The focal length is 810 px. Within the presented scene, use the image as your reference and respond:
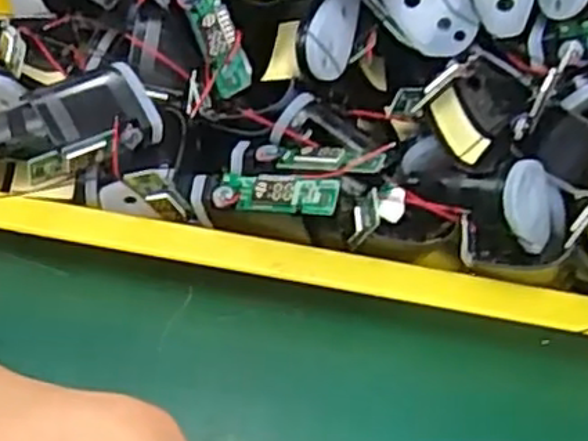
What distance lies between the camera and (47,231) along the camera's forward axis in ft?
0.903

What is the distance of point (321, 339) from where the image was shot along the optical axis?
0.983 feet

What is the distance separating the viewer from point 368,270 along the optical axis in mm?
287

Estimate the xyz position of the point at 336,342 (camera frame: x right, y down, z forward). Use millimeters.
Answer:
(15, 45, 300)

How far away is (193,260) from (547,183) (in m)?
0.123

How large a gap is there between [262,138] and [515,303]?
10.4 centimetres

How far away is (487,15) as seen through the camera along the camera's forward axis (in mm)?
300

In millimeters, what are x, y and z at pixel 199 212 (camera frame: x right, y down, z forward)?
(-34, -3, 290)

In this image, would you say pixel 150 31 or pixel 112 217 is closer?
pixel 112 217

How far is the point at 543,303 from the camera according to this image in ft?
0.951

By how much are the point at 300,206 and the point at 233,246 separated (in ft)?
0.093

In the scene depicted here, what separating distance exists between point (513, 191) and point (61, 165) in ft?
0.505

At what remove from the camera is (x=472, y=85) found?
1.020ft

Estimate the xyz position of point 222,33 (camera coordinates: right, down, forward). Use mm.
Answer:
(-26, -64, 292)

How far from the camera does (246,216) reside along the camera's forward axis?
285 millimetres

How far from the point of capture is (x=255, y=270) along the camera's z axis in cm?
28.2

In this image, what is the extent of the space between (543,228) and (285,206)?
3.66 inches

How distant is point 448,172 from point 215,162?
0.082 metres

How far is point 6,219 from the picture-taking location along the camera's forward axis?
0.903 feet

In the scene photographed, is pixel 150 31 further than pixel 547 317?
Yes
